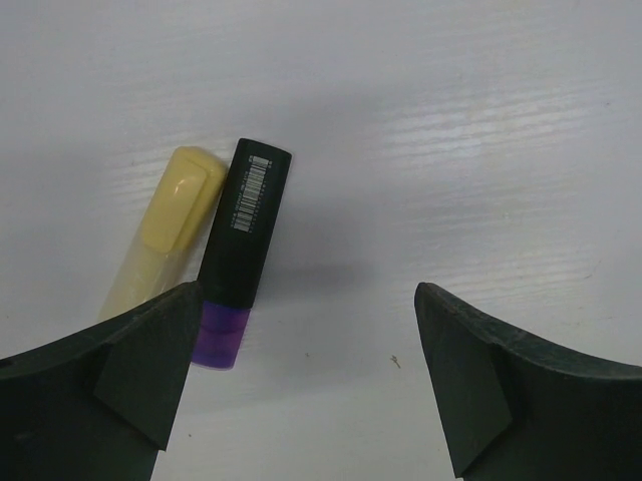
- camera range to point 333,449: 0.209 meters
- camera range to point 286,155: 0.169 meters
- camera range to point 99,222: 0.176 meters
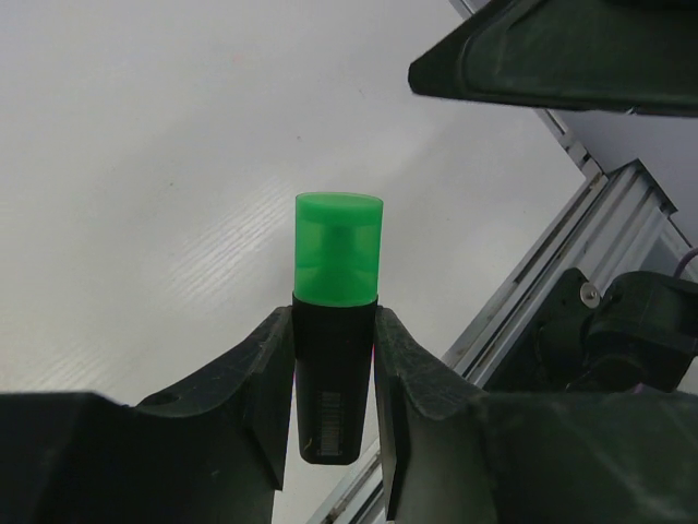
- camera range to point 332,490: 0.331 meters
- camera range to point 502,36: 0.108 meters
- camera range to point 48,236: 0.294 meters
